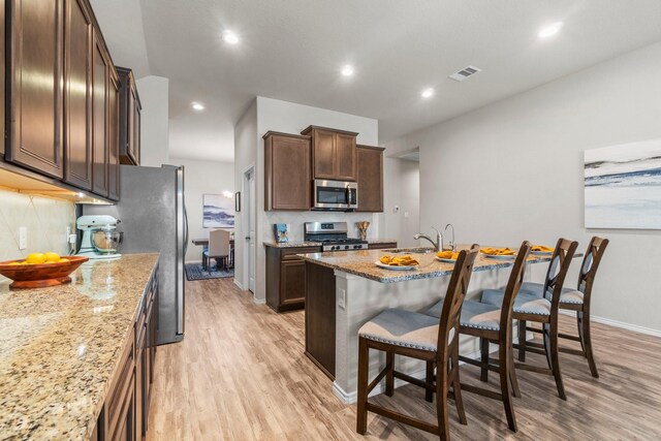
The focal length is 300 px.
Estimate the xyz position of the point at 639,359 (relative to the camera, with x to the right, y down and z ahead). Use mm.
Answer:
(2597, 1171, 2529)

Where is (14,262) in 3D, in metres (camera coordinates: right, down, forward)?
(-1.42, 0.19, 1.35)

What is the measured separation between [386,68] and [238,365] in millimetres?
3514

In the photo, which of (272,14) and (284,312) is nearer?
(272,14)

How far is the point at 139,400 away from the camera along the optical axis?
4.14 feet

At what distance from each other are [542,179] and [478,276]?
2271mm

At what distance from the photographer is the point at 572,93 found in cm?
370

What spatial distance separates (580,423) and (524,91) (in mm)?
4036

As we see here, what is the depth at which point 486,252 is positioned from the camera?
244 cm

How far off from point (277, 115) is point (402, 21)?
2271mm

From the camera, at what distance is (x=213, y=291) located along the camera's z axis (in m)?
5.06

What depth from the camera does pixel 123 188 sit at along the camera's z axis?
9.04ft

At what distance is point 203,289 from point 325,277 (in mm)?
3718

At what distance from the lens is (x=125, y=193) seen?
2766mm

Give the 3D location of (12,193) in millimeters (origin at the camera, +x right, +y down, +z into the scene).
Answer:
(-1593, -135, 1511)

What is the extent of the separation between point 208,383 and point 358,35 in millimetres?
3307

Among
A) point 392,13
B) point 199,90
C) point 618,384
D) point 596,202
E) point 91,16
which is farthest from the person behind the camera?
point 199,90

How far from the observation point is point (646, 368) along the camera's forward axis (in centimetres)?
239

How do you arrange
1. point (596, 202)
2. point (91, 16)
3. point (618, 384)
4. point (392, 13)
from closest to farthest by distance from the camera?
1. point (91, 16)
2. point (618, 384)
3. point (392, 13)
4. point (596, 202)

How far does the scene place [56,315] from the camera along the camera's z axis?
98cm

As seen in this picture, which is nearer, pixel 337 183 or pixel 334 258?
pixel 334 258

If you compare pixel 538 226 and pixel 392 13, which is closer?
pixel 392 13

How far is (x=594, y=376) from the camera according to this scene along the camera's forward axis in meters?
2.24
